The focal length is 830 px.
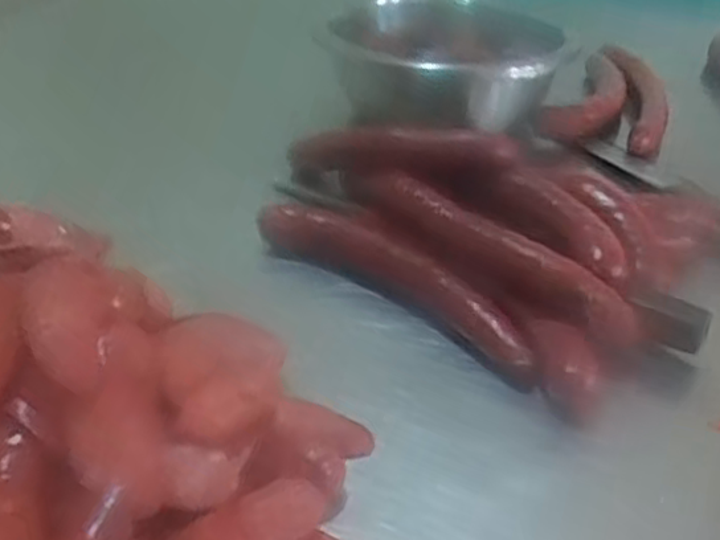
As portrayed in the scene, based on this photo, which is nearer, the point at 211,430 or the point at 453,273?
the point at 211,430

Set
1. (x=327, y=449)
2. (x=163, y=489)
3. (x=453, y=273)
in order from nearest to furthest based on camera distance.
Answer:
(x=163, y=489) < (x=327, y=449) < (x=453, y=273)

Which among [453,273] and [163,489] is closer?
[163,489]

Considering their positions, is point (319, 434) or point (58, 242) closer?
point (319, 434)

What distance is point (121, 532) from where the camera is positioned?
1.323ft

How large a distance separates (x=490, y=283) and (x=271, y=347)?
160 mm

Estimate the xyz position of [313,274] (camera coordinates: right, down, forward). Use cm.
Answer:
(-3.7, 0.4, 66.1)

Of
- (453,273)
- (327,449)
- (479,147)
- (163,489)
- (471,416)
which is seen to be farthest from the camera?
(479,147)

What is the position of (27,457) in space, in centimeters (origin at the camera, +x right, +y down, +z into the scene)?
(-16.2, 9.1, 41.6)

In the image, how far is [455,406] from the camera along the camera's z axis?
0.539 m

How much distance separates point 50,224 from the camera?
562 mm

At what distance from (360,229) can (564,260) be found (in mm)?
169

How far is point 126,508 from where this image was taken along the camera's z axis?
409 mm

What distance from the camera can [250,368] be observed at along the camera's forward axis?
0.519 meters

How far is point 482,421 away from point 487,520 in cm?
7.3

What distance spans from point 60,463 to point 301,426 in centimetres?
13.3

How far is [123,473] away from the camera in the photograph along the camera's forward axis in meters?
0.419

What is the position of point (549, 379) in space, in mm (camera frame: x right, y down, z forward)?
(124, 71, 537)

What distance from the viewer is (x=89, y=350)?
442mm

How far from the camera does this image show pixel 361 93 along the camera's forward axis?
2.875 feet

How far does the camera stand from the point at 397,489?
0.480m

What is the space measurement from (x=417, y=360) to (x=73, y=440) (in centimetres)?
23.6

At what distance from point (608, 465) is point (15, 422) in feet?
1.100
